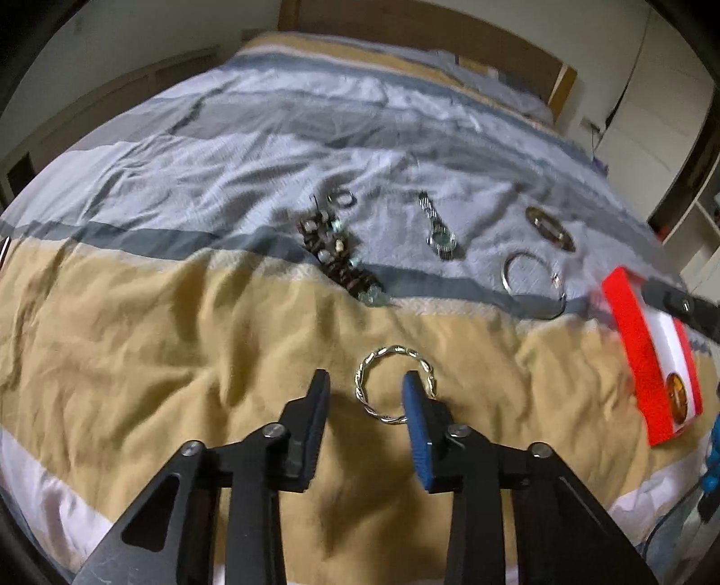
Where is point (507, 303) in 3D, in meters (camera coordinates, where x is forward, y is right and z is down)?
(0.193, 0.108, -0.002)

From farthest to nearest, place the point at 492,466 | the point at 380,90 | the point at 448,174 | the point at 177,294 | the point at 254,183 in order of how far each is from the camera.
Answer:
the point at 380,90 → the point at 448,174 → the point at 254,183 → the point at 177,294 → the point at 492,466

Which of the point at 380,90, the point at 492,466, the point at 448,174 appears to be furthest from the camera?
the point at 380,90

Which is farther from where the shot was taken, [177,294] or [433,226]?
[433,226]

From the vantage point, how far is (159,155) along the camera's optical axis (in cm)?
22.1

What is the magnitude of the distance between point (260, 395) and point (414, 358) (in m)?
0.08

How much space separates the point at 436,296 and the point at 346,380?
8.5 cm

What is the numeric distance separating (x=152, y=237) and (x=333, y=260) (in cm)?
14.2

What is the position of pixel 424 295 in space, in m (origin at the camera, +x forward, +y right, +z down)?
(0.181, 0.038, -0.007)

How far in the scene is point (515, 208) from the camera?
0.28 meters

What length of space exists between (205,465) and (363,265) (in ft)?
0.50

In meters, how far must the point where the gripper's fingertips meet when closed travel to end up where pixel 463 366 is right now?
0.06

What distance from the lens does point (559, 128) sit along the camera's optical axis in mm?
1296

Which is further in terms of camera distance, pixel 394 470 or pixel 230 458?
pixel 394 470

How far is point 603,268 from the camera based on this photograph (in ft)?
0.90

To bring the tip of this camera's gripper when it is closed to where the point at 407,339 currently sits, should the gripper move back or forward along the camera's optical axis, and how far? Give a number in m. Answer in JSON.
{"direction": "forward", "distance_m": 0.024}

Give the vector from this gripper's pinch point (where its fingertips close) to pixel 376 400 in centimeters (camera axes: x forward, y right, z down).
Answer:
(0.1, 0.5, 1.2)

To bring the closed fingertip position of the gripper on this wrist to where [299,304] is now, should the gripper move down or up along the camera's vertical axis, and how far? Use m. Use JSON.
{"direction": "up", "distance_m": 0.036}

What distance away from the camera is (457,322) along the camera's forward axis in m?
0.17

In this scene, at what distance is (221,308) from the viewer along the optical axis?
143mm

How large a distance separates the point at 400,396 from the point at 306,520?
7.8cm

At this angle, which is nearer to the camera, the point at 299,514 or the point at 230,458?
the point at 230,458

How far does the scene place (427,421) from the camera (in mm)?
84

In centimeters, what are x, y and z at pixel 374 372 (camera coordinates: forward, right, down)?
(14.0, 0.4, 3.4)

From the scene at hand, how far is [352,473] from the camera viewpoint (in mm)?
109

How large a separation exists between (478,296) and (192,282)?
192 millimetres

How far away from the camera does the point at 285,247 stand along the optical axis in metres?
0.17
